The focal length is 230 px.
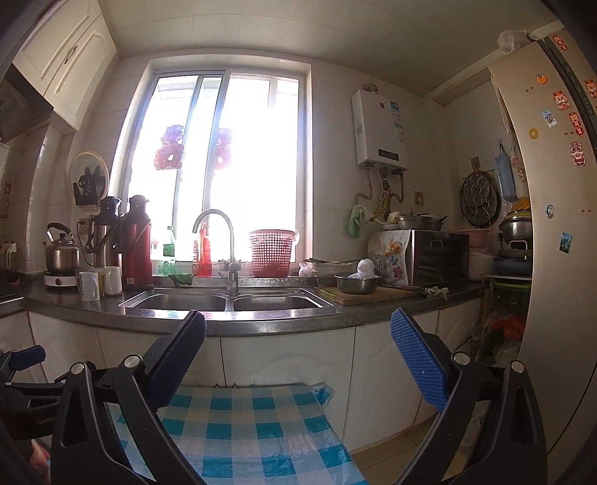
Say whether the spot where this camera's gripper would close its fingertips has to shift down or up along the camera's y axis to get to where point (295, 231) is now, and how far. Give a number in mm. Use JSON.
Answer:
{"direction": "up", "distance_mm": 107}

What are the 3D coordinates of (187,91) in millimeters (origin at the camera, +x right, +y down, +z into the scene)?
(-742, -1030, 1128)

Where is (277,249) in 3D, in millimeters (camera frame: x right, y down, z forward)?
(-104, 12, 1057)

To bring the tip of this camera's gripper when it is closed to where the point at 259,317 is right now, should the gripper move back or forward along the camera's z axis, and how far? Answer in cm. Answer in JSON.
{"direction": "forward", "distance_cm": 45.2}

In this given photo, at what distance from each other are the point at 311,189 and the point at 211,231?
1.855ft

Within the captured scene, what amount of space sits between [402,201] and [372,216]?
29.3cm

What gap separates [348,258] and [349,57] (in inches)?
54.68

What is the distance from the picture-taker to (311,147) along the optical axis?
3.902 ft

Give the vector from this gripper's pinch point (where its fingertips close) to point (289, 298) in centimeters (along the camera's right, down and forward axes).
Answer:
(-4.3, 17.5, 80.0)

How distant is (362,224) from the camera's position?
116.2 cm

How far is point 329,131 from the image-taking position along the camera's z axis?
1.22 metres

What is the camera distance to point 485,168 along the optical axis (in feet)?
3.72

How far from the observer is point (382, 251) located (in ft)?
3.61

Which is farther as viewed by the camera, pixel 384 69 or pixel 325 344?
pixel 384 69

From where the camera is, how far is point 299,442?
340mm

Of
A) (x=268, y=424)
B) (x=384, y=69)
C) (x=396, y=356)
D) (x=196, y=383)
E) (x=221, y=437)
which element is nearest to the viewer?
(x=221, y=437)

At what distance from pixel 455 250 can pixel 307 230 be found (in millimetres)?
812

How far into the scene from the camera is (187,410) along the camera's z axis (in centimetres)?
39.8

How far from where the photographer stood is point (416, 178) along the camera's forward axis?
1375 mm

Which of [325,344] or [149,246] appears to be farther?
[149,246]

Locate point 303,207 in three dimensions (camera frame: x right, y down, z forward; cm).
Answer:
(1.8, -22.4, 129.3)

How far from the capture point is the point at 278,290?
41.03 inches

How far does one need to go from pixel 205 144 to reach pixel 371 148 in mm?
950

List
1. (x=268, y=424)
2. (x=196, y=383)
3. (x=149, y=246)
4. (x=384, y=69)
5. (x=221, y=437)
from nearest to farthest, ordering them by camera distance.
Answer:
1. (x=221, y=437)
2. (x=268, y=424)
3. (x=196, y=383)
4. (x=149, y=246)
5. (x=384, y=69)

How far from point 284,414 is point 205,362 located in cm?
25.6

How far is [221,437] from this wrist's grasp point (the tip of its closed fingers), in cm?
44.2

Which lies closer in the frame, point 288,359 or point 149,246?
point 288,359
